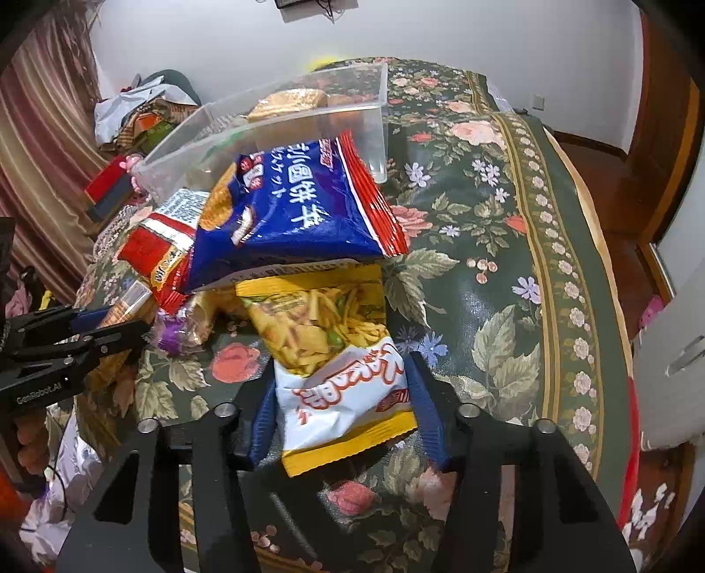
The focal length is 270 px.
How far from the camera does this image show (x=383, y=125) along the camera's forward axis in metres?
0.163

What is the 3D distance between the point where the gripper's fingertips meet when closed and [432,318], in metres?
0.049

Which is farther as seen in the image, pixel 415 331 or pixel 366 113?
pixel 366 113

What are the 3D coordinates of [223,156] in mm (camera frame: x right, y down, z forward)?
(-102, -115, 194)

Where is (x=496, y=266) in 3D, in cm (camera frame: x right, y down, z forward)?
(8.8, -1.5, 14.0)

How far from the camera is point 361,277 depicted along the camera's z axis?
0.375 ft

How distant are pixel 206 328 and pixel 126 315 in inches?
2.74

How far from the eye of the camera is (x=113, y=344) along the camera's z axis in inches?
4.74

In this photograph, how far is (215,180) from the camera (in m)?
0.219

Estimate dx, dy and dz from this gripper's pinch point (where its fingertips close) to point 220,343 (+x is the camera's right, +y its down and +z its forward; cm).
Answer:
(-7.2, -0.8, 1.5)

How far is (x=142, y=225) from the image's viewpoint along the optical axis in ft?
0.521

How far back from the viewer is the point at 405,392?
0.337 feet

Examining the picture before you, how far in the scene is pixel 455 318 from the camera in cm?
12.9

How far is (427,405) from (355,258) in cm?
5.8

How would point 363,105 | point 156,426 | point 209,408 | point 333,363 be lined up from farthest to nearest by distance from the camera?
point 363,105 > point 209,408 > point 333,363 > point 156,426

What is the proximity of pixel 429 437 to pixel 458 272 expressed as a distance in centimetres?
9.7

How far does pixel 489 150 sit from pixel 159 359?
302 millimetres

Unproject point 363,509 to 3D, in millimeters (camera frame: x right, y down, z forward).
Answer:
(8, 93, 90)

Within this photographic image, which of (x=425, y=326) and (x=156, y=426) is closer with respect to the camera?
(x=156, y=426)

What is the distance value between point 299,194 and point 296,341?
2.28 inches

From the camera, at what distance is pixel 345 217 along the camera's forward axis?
10.1 cm

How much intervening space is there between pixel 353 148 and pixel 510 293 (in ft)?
0.372

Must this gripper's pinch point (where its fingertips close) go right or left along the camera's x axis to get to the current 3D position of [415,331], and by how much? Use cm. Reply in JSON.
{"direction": "right", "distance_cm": 3.4}

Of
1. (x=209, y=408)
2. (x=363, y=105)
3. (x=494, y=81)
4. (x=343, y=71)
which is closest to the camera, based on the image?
(x=209, y=408)

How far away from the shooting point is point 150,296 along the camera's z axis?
14.9cm

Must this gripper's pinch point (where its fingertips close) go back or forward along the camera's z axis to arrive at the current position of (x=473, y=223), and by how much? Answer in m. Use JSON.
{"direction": "forward", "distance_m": 0.035}

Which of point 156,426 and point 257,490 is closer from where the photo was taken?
point 156,426
